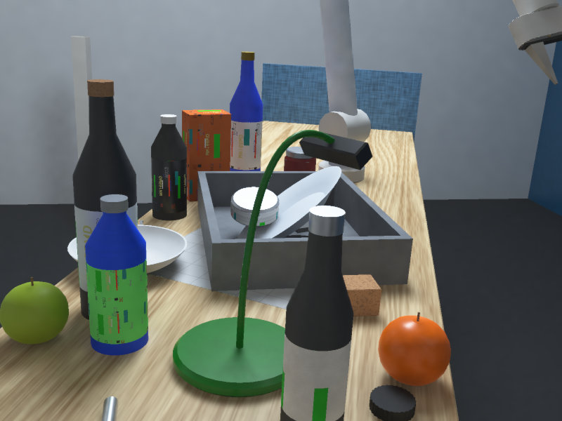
[INFO] camera depth of the cap near 392,403: 61.6cm
[INFO] camera depth of the can near 246,204: 103.7cm
[INFO] camera depth of the bottle near 168,172: 112.3cm
[INFO] camera depth of the plate near 298,203: 105.8cm
